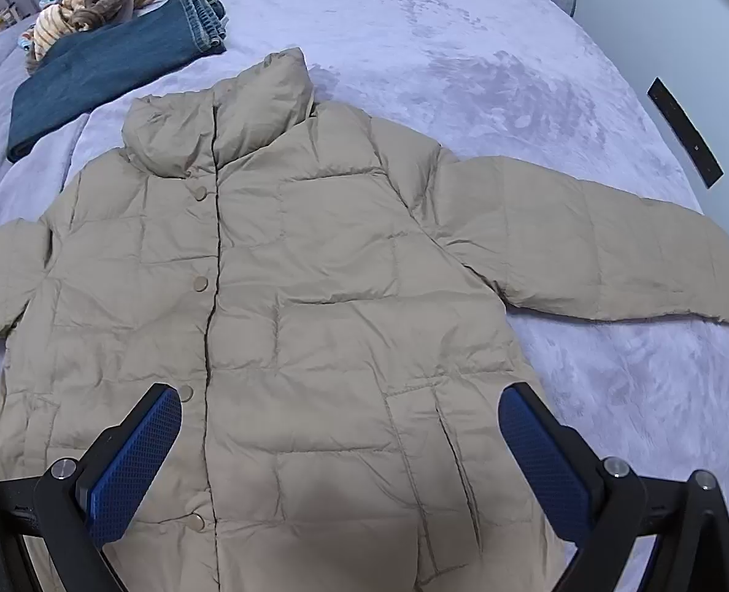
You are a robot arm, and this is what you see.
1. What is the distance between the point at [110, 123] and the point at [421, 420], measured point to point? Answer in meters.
Approximately 0.560 m.
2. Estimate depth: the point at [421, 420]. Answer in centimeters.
Approximately 26.4 cm.
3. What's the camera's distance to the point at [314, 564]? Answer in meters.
Approximately 0.220 m.
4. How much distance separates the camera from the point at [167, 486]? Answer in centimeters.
Approximately 23.3 cm.
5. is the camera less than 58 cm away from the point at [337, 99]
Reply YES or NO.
YES.
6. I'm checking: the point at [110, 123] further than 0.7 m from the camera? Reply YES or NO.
NO.
